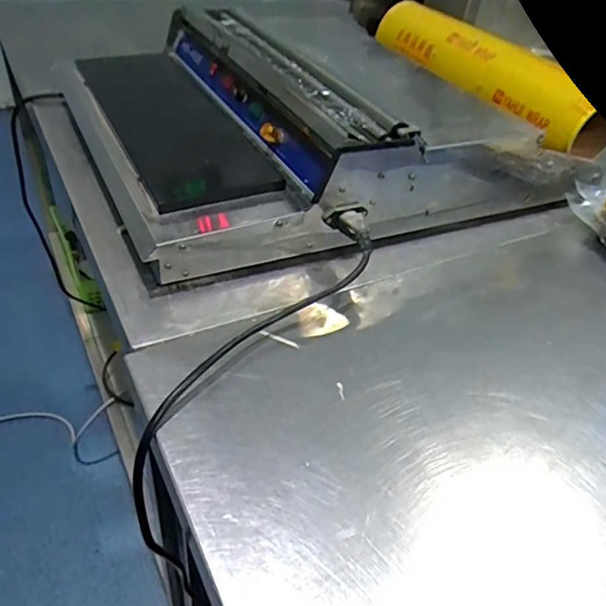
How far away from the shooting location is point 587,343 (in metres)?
0.502

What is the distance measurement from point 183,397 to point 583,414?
312 millimetres

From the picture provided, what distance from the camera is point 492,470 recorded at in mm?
373

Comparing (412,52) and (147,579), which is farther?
(147,579)

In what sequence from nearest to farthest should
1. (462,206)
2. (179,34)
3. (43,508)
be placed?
(462,206) → (179,34) → (43,508)

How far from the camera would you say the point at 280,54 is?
647 millimetres

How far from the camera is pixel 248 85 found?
2.055ft

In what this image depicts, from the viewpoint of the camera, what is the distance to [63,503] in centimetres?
108.2

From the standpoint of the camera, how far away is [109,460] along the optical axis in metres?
1.115

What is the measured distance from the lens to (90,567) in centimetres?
96.9

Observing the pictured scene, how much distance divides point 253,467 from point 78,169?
19.41 inches

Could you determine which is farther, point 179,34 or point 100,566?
point 100,566

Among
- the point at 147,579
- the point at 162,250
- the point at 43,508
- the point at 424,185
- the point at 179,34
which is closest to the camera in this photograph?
the point at 162,250

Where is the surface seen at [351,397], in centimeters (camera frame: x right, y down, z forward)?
(3.7, 7.4, 41.0)

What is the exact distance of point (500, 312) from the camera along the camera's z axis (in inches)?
20.48

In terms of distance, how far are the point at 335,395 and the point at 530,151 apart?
37.4cm

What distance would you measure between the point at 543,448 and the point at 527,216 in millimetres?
356

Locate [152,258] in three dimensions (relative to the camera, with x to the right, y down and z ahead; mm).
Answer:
(-127, -37, 441)

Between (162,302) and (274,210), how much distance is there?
13.9cm

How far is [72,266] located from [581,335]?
1.185 metres

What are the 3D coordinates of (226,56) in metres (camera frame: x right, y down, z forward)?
(-0.097, -0.310, 0.660)

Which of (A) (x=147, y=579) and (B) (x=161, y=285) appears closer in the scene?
(B) (x=161, y=285)

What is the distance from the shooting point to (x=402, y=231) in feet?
1.921
